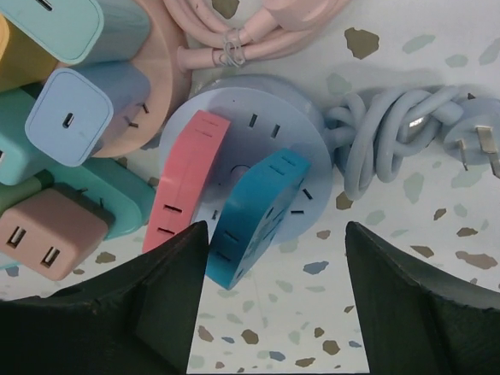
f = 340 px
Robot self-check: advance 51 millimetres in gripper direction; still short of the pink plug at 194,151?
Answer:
no
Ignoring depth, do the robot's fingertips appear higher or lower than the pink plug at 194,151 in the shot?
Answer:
lower
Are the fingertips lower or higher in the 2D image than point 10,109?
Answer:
lower
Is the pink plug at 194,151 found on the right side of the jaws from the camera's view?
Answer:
no
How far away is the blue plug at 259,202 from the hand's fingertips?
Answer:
2.3 centimetres
